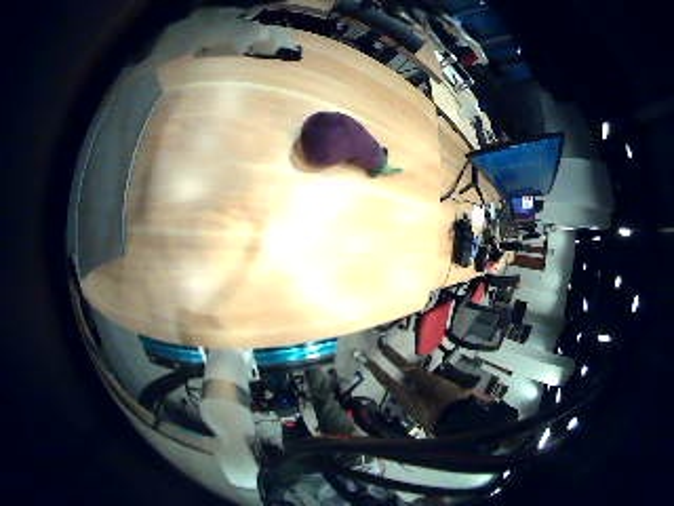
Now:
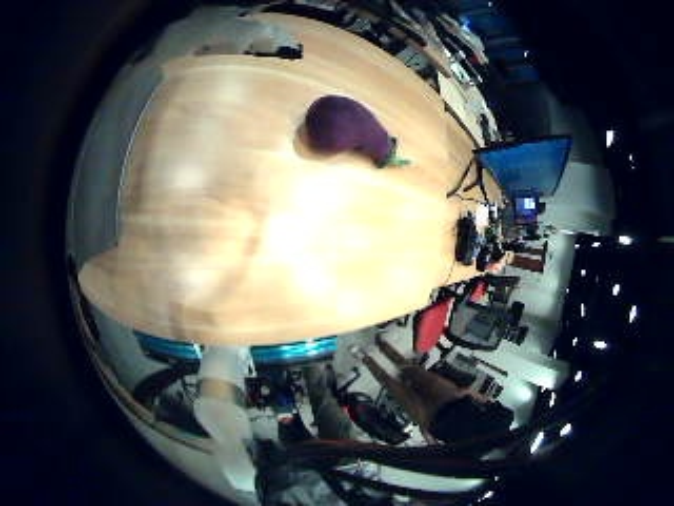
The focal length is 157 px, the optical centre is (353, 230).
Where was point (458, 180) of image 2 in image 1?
[452, 183]
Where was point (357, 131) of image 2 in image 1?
[350, 145]
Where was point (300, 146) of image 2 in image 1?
[296, 160]
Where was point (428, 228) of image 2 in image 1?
[423, 232]
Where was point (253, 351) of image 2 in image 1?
[256, 354]
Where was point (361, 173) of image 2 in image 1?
[355, 184]
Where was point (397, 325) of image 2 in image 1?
[398, 329]
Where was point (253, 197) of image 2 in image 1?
[254, 207]
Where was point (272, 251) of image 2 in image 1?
[273, 258]
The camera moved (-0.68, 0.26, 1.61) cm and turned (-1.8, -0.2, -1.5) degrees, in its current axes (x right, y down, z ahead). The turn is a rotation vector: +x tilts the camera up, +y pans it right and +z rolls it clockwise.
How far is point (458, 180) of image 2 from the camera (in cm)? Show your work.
Match in image 1: (452, 183)
Lens distortion: too large to triangulate
Depth ≈ 57.4 cm
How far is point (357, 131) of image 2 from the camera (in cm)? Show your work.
Match in image 1: (350, 145)
Lens distortion: too large to triangulate
Depth ≈ 19.5 cm
